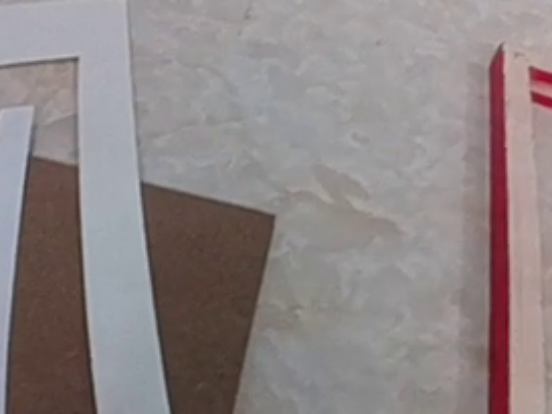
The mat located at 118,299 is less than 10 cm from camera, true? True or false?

false

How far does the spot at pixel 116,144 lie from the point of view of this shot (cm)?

about 30.3 cm

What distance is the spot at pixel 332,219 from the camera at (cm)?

about 30.3 cm

